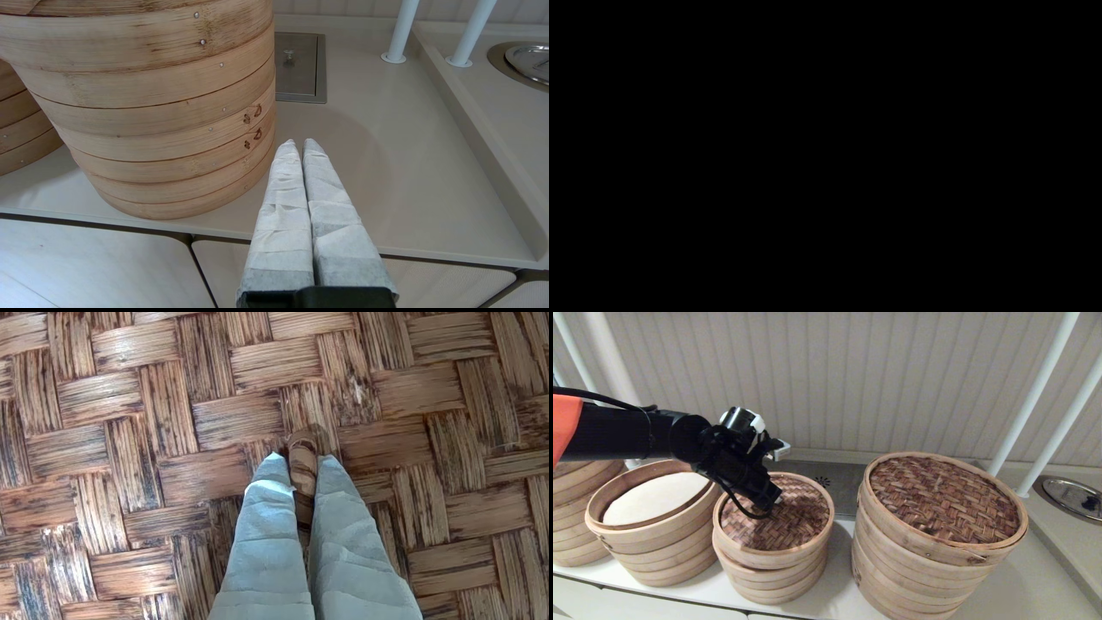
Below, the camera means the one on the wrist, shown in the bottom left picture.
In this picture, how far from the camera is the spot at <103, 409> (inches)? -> 6.0 inches
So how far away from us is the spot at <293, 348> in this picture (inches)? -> 6.0 inches
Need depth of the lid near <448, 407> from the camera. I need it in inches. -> 6.0 inches
